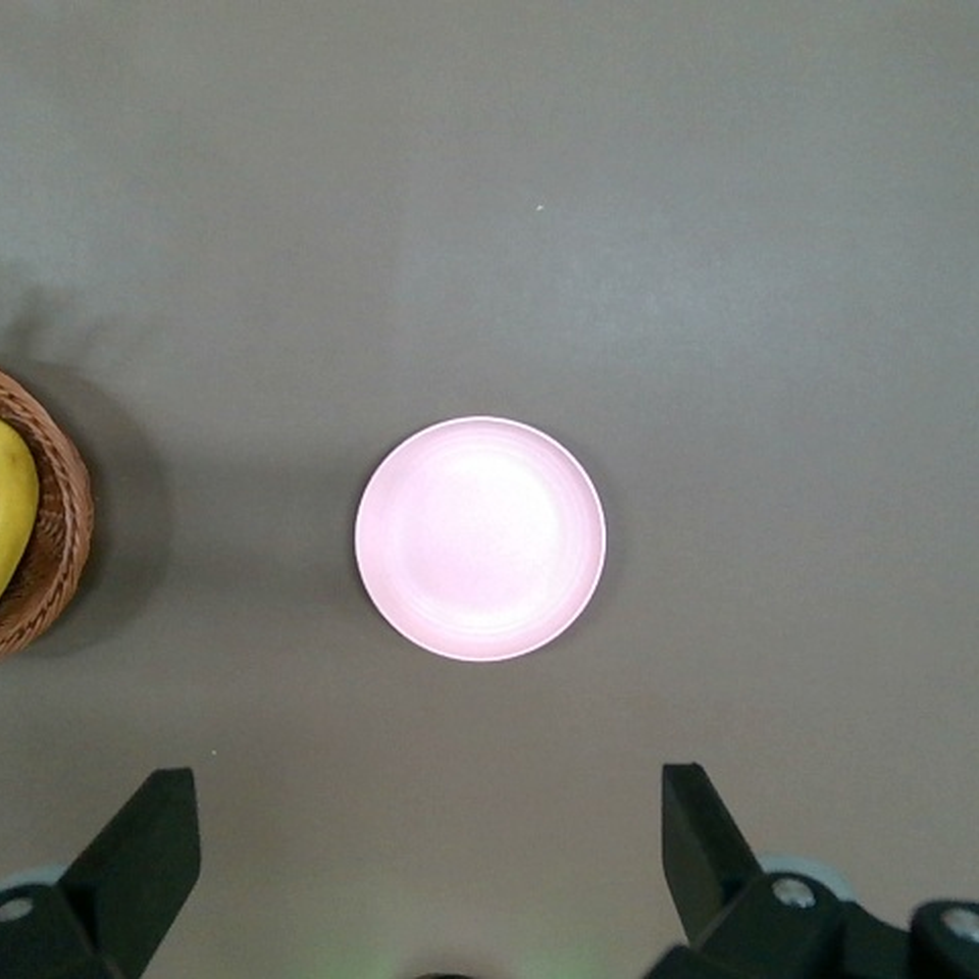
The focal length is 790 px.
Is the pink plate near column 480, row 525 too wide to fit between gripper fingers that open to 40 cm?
no
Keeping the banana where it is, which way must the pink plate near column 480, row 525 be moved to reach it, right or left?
left
